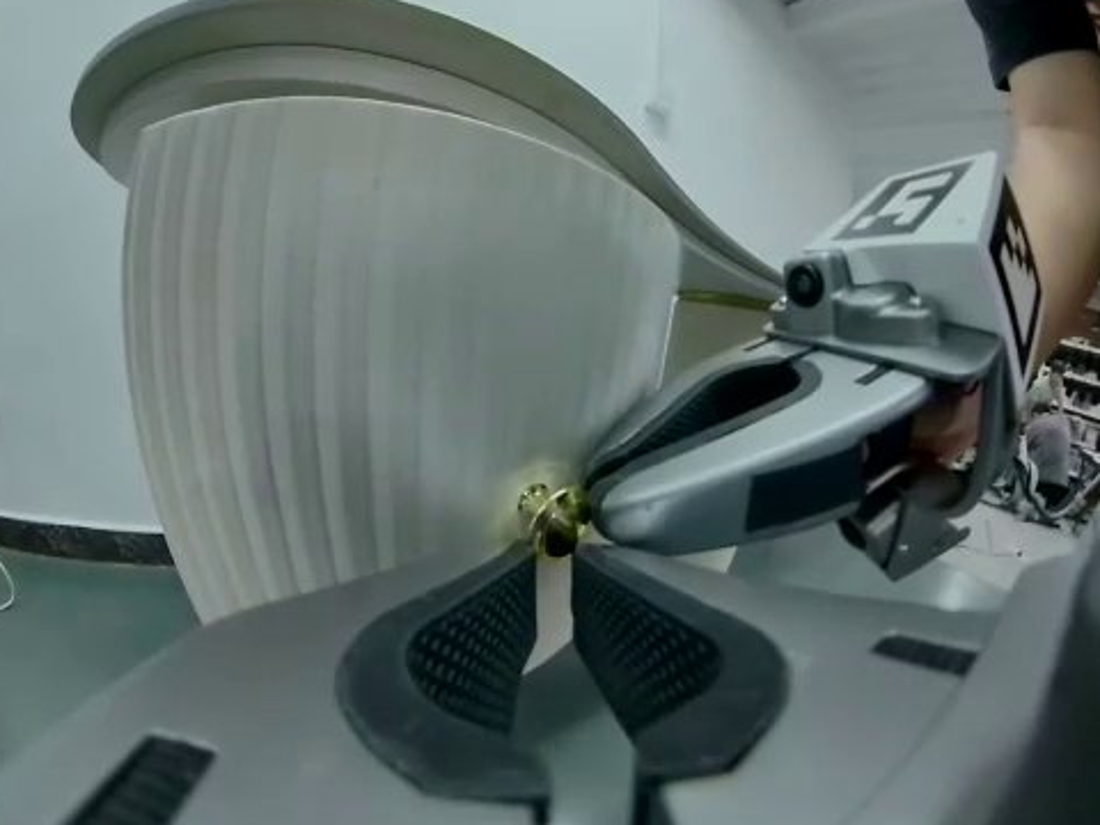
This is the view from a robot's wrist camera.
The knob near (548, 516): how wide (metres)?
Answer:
About 0.020 metres
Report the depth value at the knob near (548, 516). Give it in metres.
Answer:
About 0.094 metres
